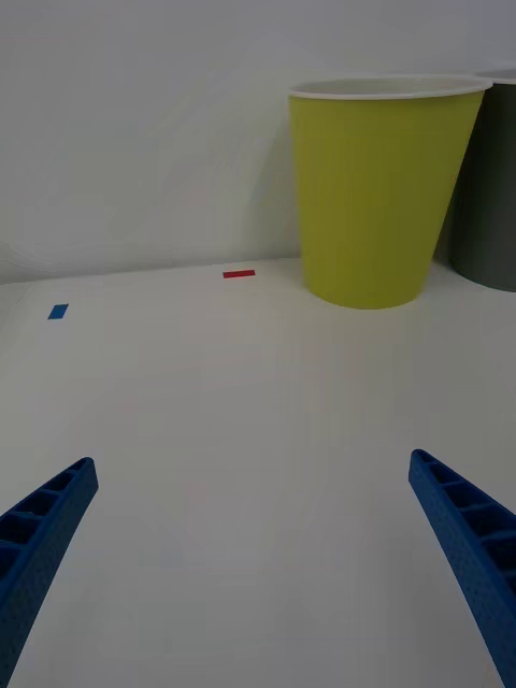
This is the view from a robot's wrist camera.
Input: How far does the camera sit from the surface at x=112, y=123, in millimeters? No need to be exact.
Output: 529
Input: How far does the camera sit from the surface at x=259, y=292, in millimeters? No need to be exact.
Output: 565
Input: How far does the camera sit from the light green bin at x=376, y=194, in millimeters? No need to be exact.
Output: 417
Input: How far does the camera sit from the surface at x=500, y=556, in millimeters? No need to be exact.
Output: 107
